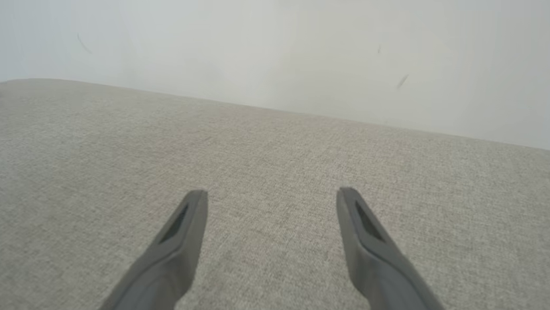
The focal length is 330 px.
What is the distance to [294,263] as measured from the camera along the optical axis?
126 mm

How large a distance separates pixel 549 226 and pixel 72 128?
30.9cm

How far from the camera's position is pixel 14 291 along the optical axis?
0.12 meters

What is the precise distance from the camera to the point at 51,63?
704 mm

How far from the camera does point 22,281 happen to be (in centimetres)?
12.1

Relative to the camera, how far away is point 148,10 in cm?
53.4

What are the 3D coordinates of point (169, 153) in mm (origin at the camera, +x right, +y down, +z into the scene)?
(-68, 0, 212)

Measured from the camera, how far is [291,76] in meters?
0.47

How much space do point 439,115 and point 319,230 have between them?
1.064 feet

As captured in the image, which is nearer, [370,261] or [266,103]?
[370,261]

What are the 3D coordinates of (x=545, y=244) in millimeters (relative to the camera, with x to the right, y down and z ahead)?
(119, 39, 133)

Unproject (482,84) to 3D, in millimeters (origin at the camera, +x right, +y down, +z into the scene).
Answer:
(234, -79, 366)

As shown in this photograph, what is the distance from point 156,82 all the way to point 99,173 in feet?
1.42

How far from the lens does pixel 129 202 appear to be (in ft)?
0.54

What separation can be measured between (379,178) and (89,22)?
24.49 inches

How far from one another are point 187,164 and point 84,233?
0.07 metres

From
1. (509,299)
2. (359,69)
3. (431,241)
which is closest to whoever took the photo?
(509,299)

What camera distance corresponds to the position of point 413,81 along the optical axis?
1.308 feet

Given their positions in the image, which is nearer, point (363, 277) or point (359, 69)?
point (363, 277)

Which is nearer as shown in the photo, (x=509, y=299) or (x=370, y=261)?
(x=370, y=261)

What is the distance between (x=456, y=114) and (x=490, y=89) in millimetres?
44

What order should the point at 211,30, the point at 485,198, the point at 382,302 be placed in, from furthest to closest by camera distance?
1. the point at 211,30
2. the point at 485,198
3. the point at 382,302

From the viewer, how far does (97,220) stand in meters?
0.15
